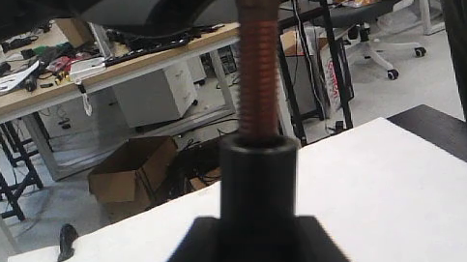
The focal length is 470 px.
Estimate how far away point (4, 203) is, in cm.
260.1
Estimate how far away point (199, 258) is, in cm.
9.4
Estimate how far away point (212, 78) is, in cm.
371.3
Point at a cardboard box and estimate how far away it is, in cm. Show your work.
Position in the image: (126, 182)
Endpoints: (93, 194), (171, 161)
Apparent size = sqrt((171 - 93)**2 + (194 - 161)**2) = 85 px
Physical size ~ 36.1 cm
Depth = focal length * physical size / apparent size = 470 * 36.1 / 85 = 199.6 cm
